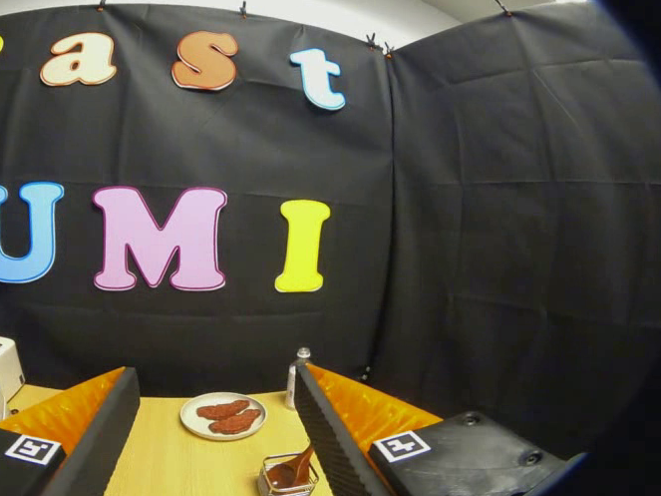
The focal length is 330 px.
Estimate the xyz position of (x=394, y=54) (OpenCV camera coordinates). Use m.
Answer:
(0.379, -0.940, 1.177)

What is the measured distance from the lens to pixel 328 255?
3.300ft

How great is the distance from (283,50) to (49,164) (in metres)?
0.897

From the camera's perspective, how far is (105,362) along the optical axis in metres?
0.663

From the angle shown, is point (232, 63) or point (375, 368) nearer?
point (232, 63)

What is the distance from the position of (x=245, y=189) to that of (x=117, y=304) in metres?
0.507

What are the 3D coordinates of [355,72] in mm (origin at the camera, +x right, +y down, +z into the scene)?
(164, -781, 1119)

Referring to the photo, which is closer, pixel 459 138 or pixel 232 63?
pixel 232 63

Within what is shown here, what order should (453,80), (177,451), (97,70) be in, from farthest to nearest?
(453,80), (97,70), (177,451)

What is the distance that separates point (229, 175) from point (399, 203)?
2.078 feet

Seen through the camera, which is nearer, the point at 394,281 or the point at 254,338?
the point at 254,338

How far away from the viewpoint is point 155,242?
0.721 meters

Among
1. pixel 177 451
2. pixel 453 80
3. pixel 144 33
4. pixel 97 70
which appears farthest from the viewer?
pixel 453 80

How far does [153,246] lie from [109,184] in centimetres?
22.0

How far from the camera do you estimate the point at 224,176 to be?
0.815 meters

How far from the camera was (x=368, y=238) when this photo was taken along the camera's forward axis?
1.100 meters

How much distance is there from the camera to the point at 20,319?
0.529 meters

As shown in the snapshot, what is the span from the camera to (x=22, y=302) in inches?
20.77

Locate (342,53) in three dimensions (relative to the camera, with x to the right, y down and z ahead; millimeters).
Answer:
(128, -882, 1096)

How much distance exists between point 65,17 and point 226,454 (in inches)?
57.58

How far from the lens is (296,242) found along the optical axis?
0.939 m

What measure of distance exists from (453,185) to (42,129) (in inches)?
49.72

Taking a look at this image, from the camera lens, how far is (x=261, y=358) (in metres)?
0.897
